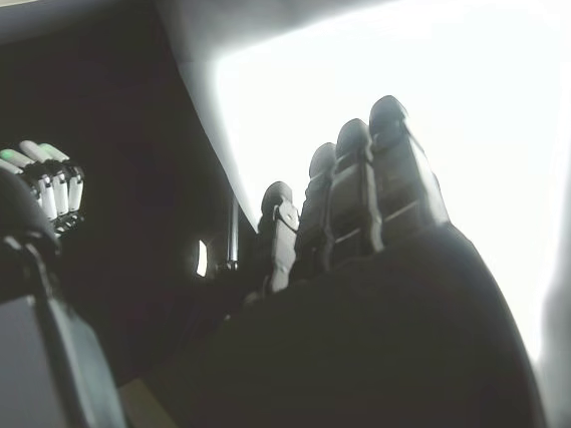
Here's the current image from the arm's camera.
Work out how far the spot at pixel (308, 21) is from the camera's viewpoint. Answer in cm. about 46 centimetres
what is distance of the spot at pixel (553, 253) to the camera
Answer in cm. about 38 centimetres
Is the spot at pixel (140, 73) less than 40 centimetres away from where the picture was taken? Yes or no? no
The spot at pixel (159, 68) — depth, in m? about 0.79 metres
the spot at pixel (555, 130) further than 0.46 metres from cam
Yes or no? no
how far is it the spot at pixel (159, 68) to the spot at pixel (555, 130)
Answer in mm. about 768 millimetres
